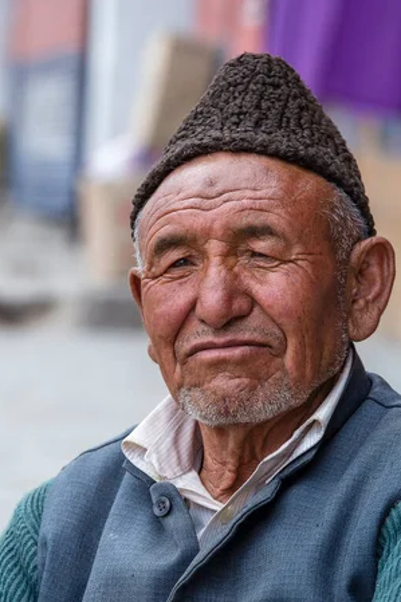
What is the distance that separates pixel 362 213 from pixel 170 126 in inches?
251

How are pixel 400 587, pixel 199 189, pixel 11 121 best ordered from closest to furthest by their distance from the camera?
pixel 400 587 < pixel 199 189 < pixel 11 121

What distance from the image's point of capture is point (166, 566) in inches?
66.4

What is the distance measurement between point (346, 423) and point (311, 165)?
36cm

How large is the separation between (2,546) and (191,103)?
6539 mm

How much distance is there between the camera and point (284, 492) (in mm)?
1695

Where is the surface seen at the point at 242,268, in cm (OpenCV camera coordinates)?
(6, -4, 175)

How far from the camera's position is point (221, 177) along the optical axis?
176 cm

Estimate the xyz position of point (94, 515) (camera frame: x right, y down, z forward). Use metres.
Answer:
(-0.15, 0.31, 1.84)

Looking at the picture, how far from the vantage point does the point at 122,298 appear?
27.8 feet

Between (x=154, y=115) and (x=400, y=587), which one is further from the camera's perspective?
(x=154, y=115)

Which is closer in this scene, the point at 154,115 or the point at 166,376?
the point at 166,376

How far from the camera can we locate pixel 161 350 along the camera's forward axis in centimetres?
184

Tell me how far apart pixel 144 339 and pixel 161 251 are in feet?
20.8

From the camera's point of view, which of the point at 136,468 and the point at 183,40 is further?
the point at 183,40

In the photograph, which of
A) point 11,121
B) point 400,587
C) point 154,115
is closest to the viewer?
point 400,587

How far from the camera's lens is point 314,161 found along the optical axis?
174 cm

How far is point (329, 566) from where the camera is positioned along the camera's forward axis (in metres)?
1.60

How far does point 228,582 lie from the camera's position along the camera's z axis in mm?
1652

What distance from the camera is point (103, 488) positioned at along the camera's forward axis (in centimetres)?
187

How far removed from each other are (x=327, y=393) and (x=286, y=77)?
0.46 m

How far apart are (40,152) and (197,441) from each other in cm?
1033

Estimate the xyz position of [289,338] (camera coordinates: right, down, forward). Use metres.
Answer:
(0.12, 0.05, 1.74)
